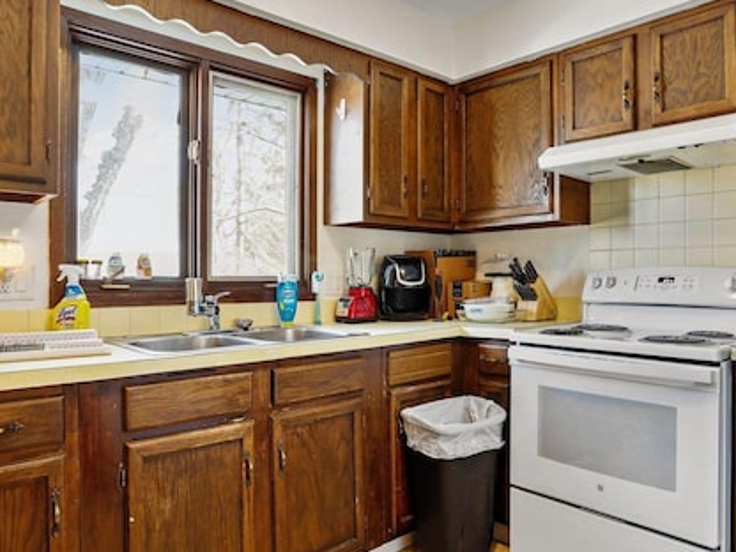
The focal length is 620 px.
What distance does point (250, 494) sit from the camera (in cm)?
195

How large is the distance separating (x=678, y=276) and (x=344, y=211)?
1432 millimetres

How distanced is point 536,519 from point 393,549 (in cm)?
58

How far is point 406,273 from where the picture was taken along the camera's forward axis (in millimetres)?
2956

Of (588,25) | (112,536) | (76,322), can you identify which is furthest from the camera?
(588,25)

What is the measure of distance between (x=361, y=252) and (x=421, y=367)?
2.34ft

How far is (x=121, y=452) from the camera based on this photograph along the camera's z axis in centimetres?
170

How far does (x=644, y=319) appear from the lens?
2.54 metres

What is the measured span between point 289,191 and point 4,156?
129cm

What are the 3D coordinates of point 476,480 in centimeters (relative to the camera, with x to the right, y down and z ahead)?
(41, 77, 231)

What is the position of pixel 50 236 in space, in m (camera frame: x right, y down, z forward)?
(-1.08, -0.14, 2.13)

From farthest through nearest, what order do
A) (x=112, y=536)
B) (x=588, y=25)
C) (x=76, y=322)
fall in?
(x=588, y=25) → (x=76, y=322) → (x=112, y=536)

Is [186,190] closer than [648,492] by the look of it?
No

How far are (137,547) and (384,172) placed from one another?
5.86 ft

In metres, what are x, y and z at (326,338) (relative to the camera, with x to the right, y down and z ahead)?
(-0.15, 0.22, 2.21)

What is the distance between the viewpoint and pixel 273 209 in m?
2.85

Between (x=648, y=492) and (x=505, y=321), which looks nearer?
(x=648, y=492)

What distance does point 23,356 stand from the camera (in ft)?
5.43

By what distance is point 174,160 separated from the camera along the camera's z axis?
99.7 inches

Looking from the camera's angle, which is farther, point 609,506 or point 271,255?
point 271,255

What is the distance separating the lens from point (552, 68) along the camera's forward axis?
8.86ft

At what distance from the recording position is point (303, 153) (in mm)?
2898

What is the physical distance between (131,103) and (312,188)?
2.76ft
